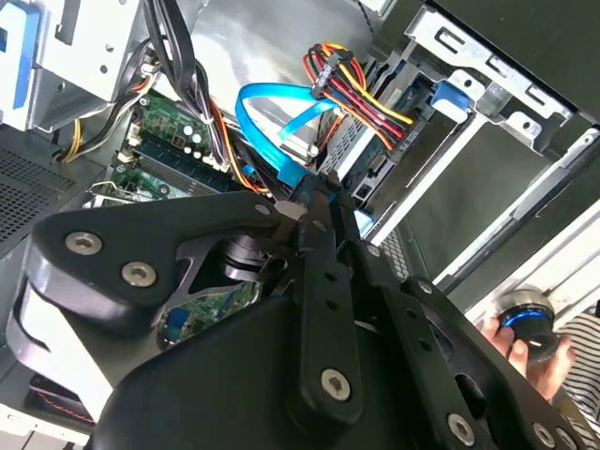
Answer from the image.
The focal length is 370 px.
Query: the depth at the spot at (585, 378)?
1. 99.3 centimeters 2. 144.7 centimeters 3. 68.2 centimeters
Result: 3
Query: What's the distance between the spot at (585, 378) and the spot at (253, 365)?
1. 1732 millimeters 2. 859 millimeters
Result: 2
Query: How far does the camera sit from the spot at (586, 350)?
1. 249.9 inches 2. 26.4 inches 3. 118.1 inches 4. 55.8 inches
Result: 2
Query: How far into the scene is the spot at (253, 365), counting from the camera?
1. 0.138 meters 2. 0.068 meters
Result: 2
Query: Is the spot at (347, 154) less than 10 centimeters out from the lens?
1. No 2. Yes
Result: 1
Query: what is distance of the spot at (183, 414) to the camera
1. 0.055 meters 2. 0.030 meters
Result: 1
